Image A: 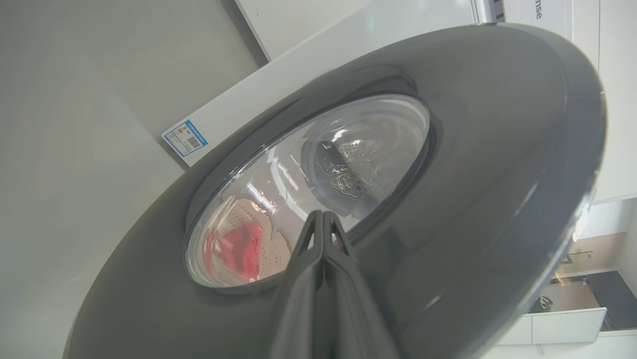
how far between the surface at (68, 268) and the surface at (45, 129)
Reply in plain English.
Measured in 3D, the distance from the surface at (68, 268) to the surface at (45, 129) is 26.9 cm.

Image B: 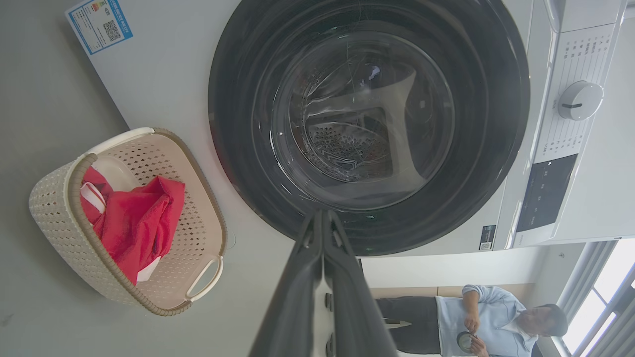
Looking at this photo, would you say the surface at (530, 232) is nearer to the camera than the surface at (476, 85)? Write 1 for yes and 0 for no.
0

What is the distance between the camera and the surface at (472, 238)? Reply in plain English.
The estimated depth of the surface at (472, 238) from the camera is 39.8 cm.

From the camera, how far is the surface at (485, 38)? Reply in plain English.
From the viewpoint of this photo, the surface at (485, 38) is 26.5 cm away.

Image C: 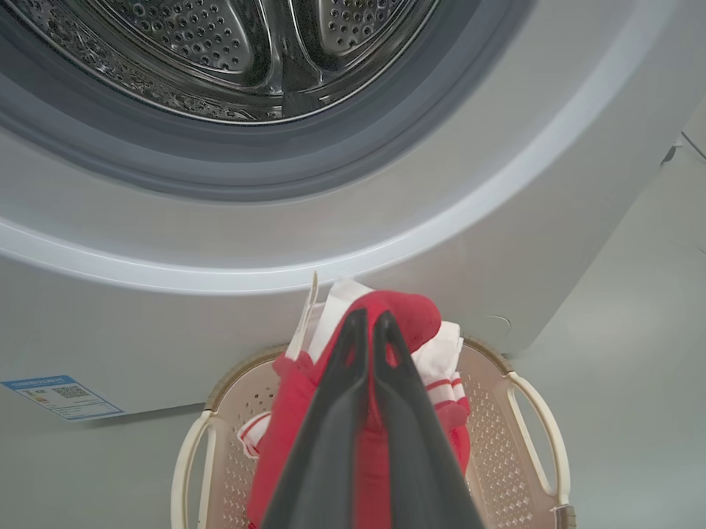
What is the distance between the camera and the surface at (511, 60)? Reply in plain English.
The estimated depth of the surface at (511, 60) from the camera is 19.7 cm.

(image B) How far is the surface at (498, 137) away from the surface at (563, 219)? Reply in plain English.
The Euclidean distance from the surface at (498, 137) to the surface at (563, 219) measures 22.1 cm.

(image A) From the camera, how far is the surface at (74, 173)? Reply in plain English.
The camera is separated from the surface at (74, 173) by 45.9 cm.

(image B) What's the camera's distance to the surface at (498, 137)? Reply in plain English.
The camera is separated from the surface at (498, 137) by 30.4 cm.

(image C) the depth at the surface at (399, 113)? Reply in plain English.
The camera sees the surface at (399, 113) at a depth of 21.2 cm.

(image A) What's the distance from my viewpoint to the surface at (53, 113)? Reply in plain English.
The surface at (53, 113) is at a depth of 45.8 cm.

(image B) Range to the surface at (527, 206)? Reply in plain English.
Along the camera's viewing axis, the surface at (527, 206) is 36.4 cm out.

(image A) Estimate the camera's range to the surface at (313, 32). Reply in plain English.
The surface at (313, 32) sits 37.5 cm from the camera.

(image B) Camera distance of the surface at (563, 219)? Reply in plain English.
The depth of the surface at (563, 219) is 37.9 cm.

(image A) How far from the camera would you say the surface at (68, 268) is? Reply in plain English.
The depth at the surface at (68, 268) is 40.2 cm.

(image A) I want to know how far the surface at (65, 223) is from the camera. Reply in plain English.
The surface at (65, 223) has a depth from the camera of 42.1 cm.

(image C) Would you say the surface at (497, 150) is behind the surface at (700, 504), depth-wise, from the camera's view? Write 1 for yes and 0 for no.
0

